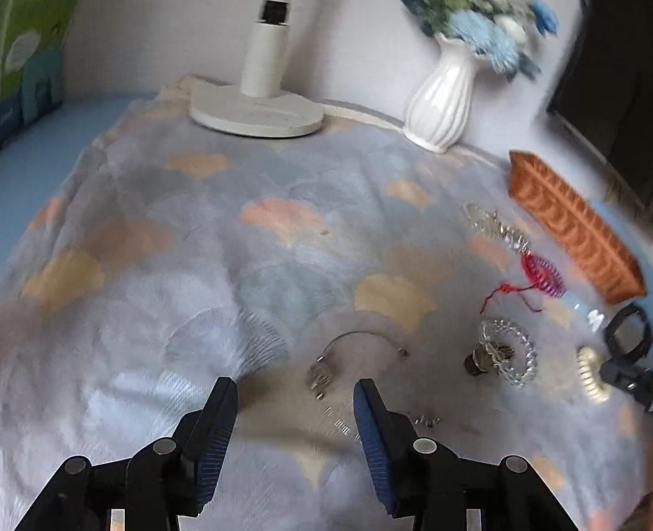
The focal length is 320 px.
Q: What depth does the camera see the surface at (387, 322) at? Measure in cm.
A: 17.3cm
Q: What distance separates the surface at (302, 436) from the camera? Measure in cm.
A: 11.5cm
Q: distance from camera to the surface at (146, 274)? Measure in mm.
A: 148mm
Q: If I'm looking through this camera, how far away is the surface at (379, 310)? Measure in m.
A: 0.177m
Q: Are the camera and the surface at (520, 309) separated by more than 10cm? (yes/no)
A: Yes
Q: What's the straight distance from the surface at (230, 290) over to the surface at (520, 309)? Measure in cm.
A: 22.3cm
